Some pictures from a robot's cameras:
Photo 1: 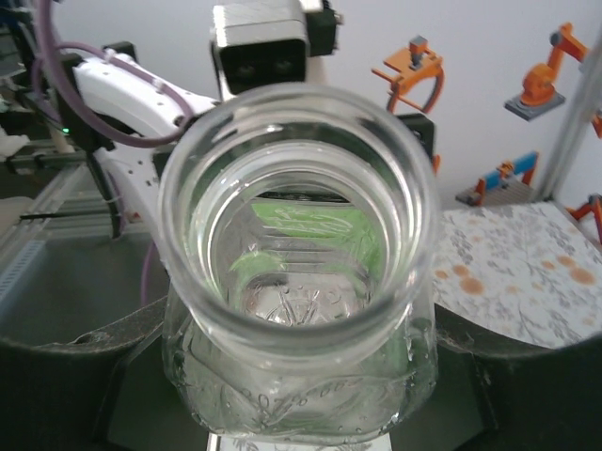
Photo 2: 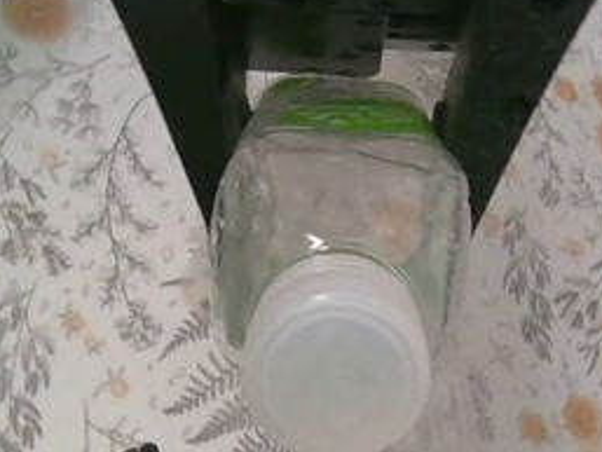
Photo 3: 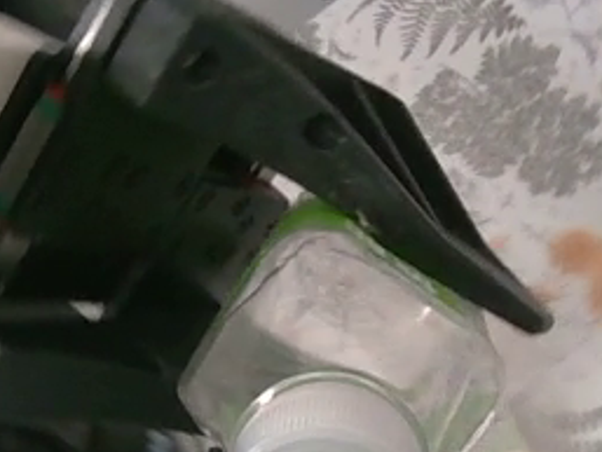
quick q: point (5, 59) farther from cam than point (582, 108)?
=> no
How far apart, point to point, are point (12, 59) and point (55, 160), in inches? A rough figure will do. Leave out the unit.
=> 1
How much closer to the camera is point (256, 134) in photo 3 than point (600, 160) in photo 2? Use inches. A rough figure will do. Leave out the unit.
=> 18
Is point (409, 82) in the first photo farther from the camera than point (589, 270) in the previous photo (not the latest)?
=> yes
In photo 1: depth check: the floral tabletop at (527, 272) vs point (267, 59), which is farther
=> floral tabletop at (527, 272)
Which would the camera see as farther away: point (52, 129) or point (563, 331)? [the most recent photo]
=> point (563, 331)
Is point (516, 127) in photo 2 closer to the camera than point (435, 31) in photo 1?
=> yes
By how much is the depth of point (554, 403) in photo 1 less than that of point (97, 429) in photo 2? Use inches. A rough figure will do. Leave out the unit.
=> 17
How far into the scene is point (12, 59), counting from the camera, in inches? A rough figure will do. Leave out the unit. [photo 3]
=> 8
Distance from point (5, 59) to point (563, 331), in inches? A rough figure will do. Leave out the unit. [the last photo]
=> 15
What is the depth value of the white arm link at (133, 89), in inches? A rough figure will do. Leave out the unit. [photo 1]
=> 14
